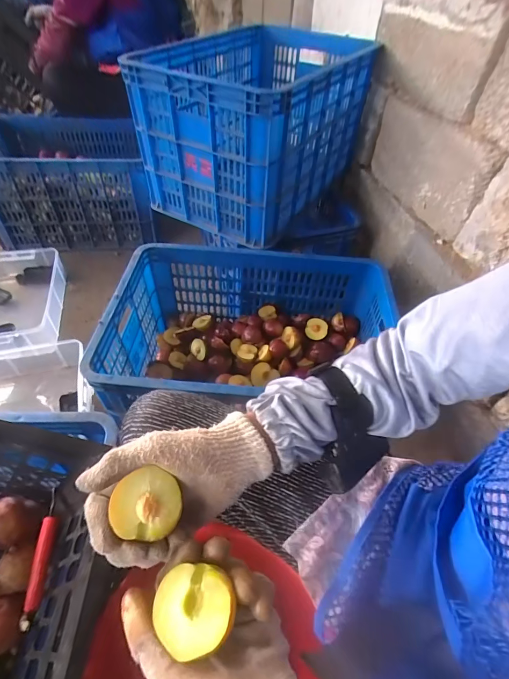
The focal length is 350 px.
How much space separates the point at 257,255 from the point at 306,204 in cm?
23.9

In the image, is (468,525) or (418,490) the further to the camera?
(418,490)

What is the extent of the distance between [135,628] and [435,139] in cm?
89.9

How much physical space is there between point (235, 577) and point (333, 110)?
884 mm

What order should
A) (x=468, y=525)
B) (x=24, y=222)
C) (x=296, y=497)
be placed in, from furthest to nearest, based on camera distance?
(x=24, y=222) → (x=296, y=497) → (x=468, y=525)

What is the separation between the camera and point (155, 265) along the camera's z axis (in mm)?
787

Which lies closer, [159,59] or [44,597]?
[44,597]

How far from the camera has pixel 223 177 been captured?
0.71 meters

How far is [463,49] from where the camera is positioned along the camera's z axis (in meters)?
0.62

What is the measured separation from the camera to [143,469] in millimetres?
247

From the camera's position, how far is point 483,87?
0.62 meters

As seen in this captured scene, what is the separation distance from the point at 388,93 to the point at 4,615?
1.14 m

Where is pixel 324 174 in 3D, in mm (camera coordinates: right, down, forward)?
(180, -426, 904)

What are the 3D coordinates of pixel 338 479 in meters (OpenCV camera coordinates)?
(0.075, 0.125, 0.311)

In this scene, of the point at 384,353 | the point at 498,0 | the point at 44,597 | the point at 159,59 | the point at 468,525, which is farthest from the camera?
the point at 159,59

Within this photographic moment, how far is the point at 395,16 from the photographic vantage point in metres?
0.72

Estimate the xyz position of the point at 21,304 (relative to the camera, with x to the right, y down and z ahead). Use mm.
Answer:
(-696, -105, 1044)

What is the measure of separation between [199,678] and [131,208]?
120.2 centimetres

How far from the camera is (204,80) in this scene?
59.6cm

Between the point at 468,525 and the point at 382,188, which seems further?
the point at 382,188

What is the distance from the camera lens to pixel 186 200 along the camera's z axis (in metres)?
0.81

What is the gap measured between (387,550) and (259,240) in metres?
0.61

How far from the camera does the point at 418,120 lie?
74.7 centimetres
